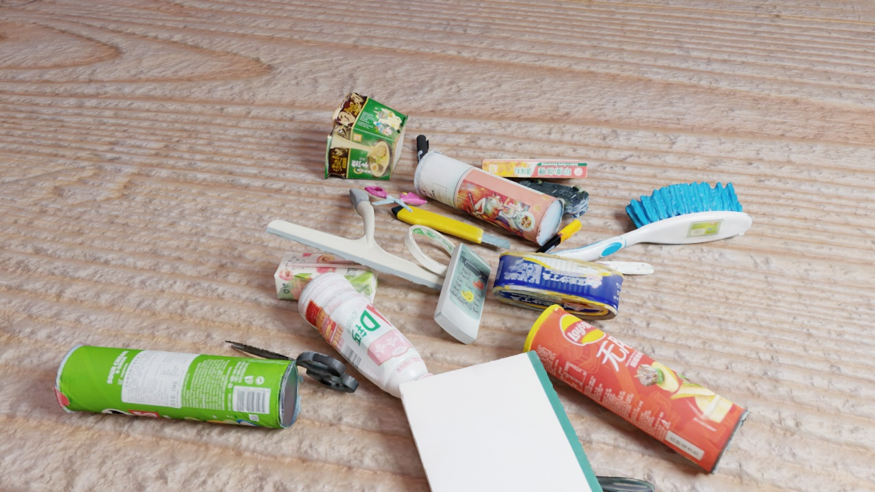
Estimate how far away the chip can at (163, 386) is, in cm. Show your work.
Opposite edges: (56, 377), (299, 396)
Real span parallel to the image plane ≈ 25.0 cm
Span in the image = √((299 - 56)² + (396 - 377)²) = 244 px
Focal length ≈ 630 px
Distance = focal length · real span / span in the image = 630 · 25.0 / 244 = 64.5 cm
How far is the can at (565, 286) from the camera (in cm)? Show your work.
Opposite edges: (496, 273), (620, 296)
Real span parallel to the image plane ≈ 14.8 cm
Span in the image = √((620 - 496)² + (296 - 273)²) = 126 px
Distance = focal length · real span / span in the image = 630 · 14.8 / 126 = 74.0 cm
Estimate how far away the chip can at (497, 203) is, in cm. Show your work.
Opposite edges: (417, 165), (560, 226)
Real span parallel to the image plane ≈ 22.2 cm
Span in the image = √((560 - 417)² + (226 - 165)²) = 155 px
Distance = focal length · real span / span in the image = 630 · 22.2 / 155 = 90.2 cm
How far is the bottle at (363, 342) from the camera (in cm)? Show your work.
Opposite edges: (310, 280), (411, 381)
Real span parallel to the image plane ≈ 15.7 cm
Span in the image = √((411 - 310)² + (381 - 280)²) = 143 px
Distance = focal length · real span / span in the image = 630 · 15.7 / 143 = 69.2 cm
